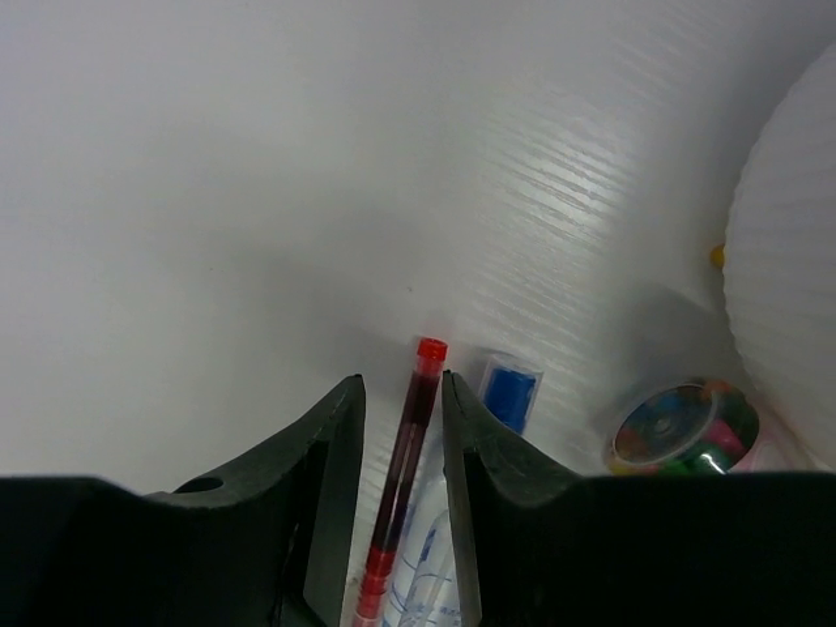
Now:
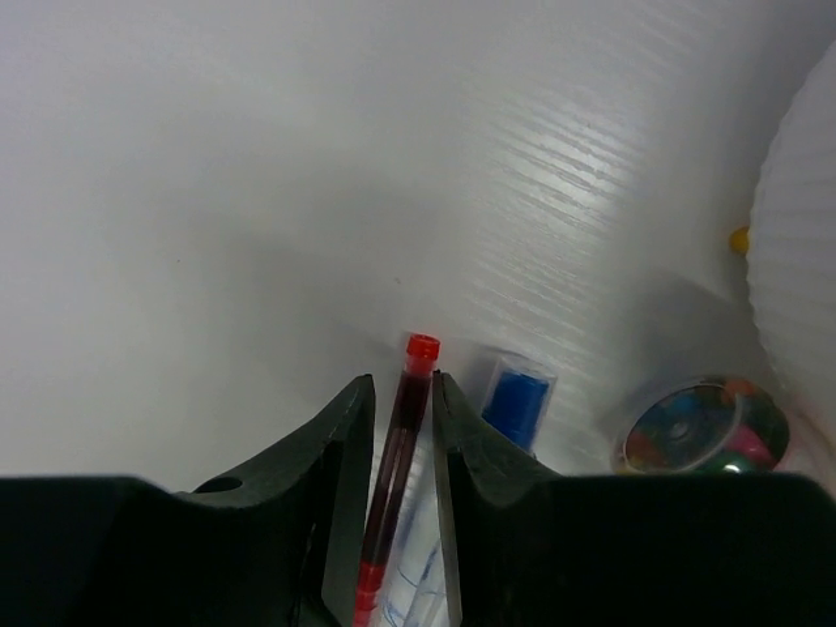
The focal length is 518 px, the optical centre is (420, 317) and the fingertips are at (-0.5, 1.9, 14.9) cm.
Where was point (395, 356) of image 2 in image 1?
[406, 358]
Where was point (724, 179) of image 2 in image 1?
[704, 201]
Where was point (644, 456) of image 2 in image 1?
[631, 448]
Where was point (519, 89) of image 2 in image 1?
[521, 119]
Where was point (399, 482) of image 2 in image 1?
[408, 474]
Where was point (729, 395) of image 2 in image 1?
[707, 393]
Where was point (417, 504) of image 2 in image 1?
[420, 493]
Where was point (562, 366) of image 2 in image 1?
[558, 368]
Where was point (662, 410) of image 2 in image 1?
[649, 408]
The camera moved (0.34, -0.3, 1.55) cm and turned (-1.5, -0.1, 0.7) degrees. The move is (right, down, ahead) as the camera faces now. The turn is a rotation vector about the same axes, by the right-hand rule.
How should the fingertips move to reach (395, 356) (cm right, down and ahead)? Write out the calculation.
Match in image 1: (406, 358)
Lens distortion: small
Corrected for the turn = (406, 358) rotated by (1.5, 0.1, -0.7) degrees = (407, 345)
Parallax in x = 407 - 395 = 12 px
Pixels from centre = 407 - 420 = -13 px
Depth = (focal length * move right - pixels from centre * move ahead) / parallax = (518 * 0.34 - (-13) * 1.55) / 12 = (176.12 - (-20.15)) / 12 = 196.27 / 12 = 16.4 cm
Right of the camera = (x - centre x) * depth / focal length = (395 - 420) * 16.4 / 518 = -0.8 cm
Down from the camera = (y - centre y) * depth / focal length = (356 - 317) * 16.4 / 518 = 1.2 cm
From the fingertips = (right, down, depth) - fingertips = (-0.8, 1.2, 16.4) - (-0.5, 1.9, 14.9) = (-0.3, -0.7, 1.5) cm
If I closed now, would that point be between the fingertips? maybe
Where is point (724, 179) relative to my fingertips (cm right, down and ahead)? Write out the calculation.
Match in image 1: (704, 201)
Lens distortion: small
Corrected for the turn = (704, 201) rotated by (1.5, 0.1, -0.7) degrees = (705, 183)
Parallax in x = 705 - 724 = -19 px
Pixels from centre = 705 - 420 = 285 px
Depth = (focal length * move right - pixels from centre * move ahead) / parallax = (518 * 0.34 - 285 * 1.55) / (-19) = (176.12 - 441.75) / (-19) = -265.63 / (-19) = 14.0 cm
Right of the camera = (x - centre x) * depth / focal length = (724 - 420) * 14.0 / 518 = 8.2 cm
Down from the camera = (y - centre y) * depth / focal length = (179 - 317) * 14.0 / 518 = -3.7 cm
From the fingertips = (right, down, depth) - fingertips = (8.2, -3.7, 14.0) - (-0.5, 1.9, 14.9) = (8.7, -5.6, -0.9) cm
If I closed now, would that point be between the fingertips? no
